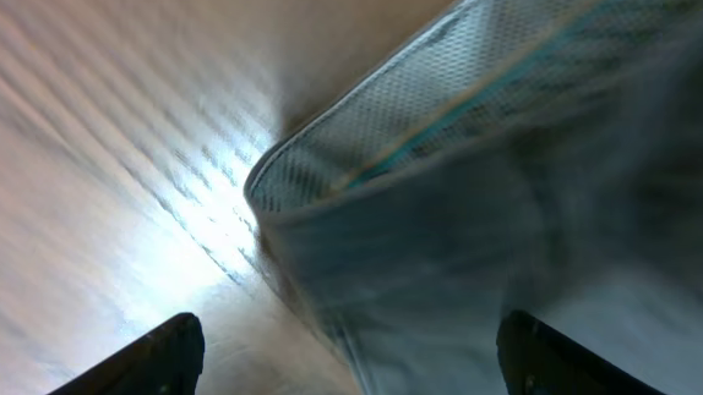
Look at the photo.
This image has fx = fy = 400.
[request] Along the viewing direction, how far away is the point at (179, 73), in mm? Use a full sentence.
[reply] The photo places the point at (179, 73) at a depth of 107 mm.
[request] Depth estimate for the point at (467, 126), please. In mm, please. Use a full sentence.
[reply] The z-distance from the camera to the point at (467, 126) is 108 mm.
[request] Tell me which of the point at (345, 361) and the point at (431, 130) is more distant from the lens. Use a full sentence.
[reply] Between the point at (345, 361) and the point at (431, 130), the object deeper in the scene is the point at (345, 361).
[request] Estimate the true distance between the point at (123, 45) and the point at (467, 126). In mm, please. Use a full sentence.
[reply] The 3D distance between the point at (123, 45) and the point at (467, 126) comes to 95 mm.
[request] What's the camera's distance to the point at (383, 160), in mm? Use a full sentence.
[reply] The estimated depth of the point at (383, 160) from the camera is 112 mm.
